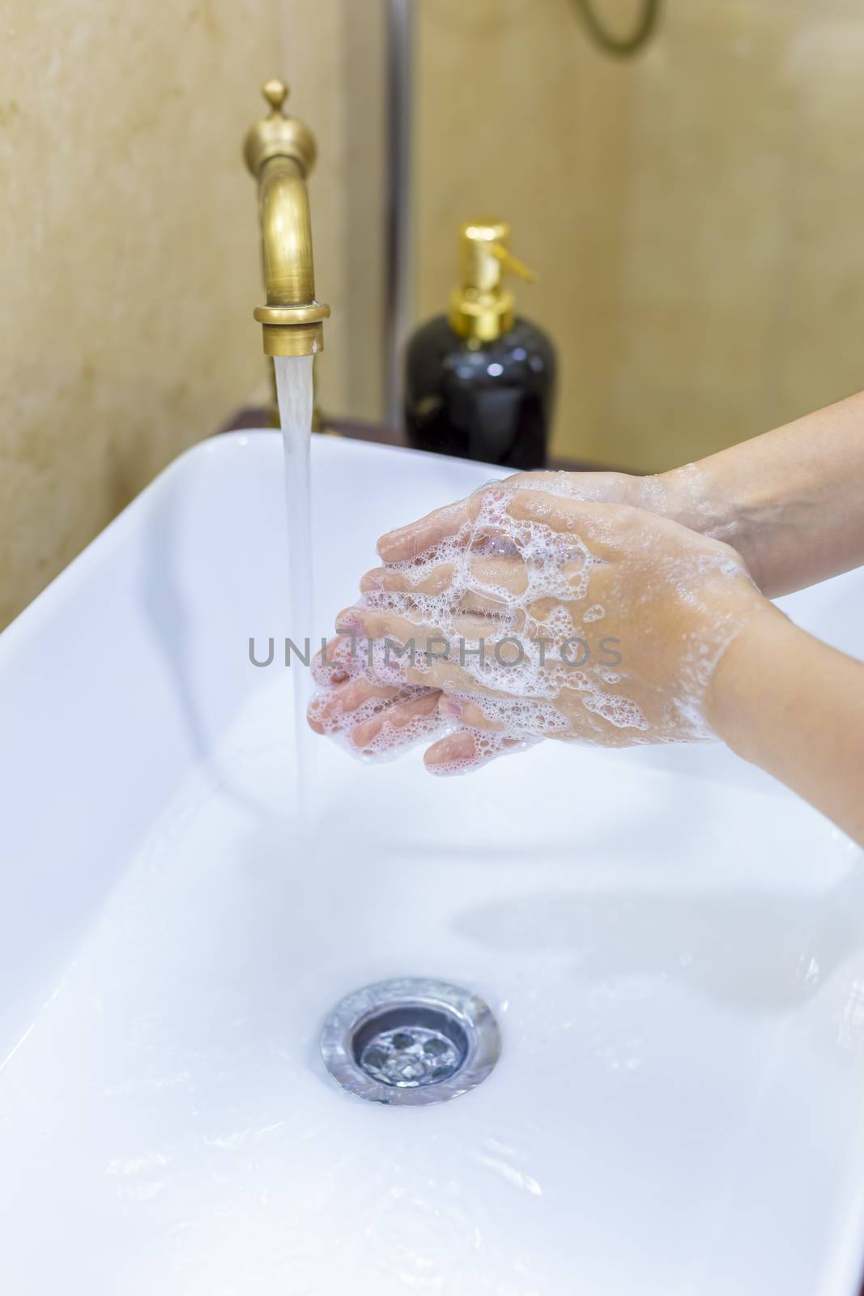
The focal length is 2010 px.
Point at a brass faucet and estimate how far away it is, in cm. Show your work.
Position in the image: (285, 228)
Edges: (274, 81), (295, 353)
Size in pixels = sqrt((295 - 274)^2 + (353 - 81)^2) = 273 px
True size ≈ 12.4 cm
Depth = focal length * true size / size in pixels = 2010 * 12.4 / 273 = 91.3 cm
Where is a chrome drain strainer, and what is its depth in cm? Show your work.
Position in the image: (410, 1041)
Edges: (321, 1043), (500, 1038)
Size in pixels = sqrt((500 - 321)^2 + (1043 - 1038)^2) = 179 px
True size ≈ 8.2 cm
Depth = focal length * true size / size in pixels = 2010 * 8.2 / 179 = 92.1 cm
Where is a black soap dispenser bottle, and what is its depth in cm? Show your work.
Position in the image: (481, 364)
Edges: (483, 222), (483, 460)
Size in pixels = 460 - 222 = 238 px
True size ≈ 13.4 cm
Depth = focal length * true size / size in pixels = 2010 * 13.4 / 238 = 113.2 cm
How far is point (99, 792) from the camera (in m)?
0.975
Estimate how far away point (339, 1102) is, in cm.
88.8
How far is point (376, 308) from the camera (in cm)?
146.0
